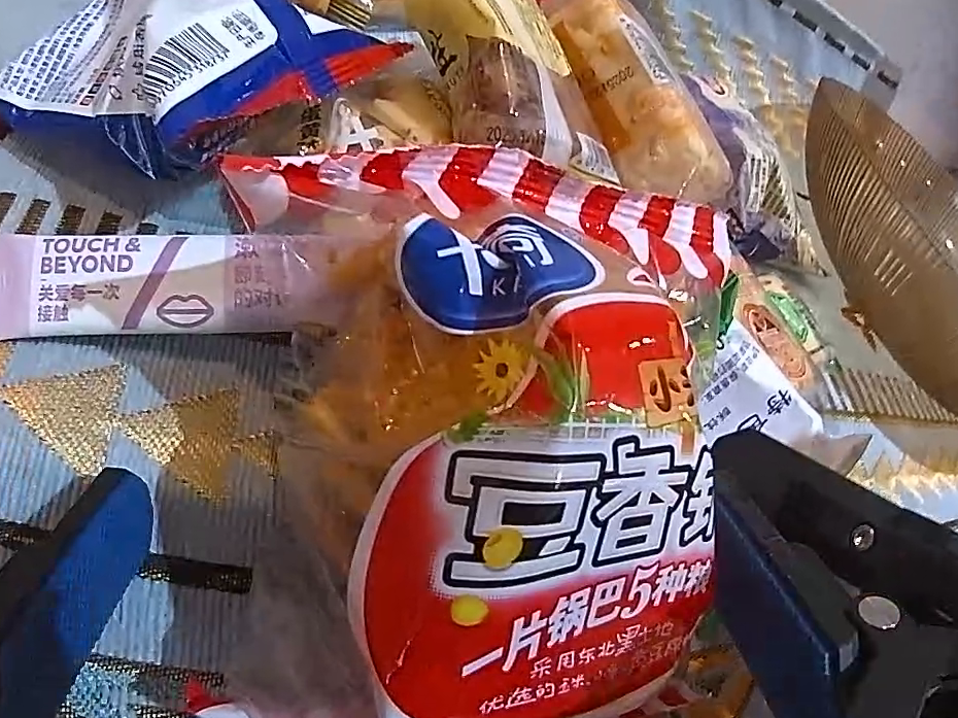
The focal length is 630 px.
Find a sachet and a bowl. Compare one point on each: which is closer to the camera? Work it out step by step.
Sachet: at (132, 285), depth ≈ 12.1 cm
Bowl: at (925, 263), depth ≈ 20.5 cm
Compare the depths: 12.1 < 20.5
Answer: sachet
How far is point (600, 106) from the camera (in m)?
0.185
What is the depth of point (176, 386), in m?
0.132
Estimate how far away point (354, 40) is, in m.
0.163
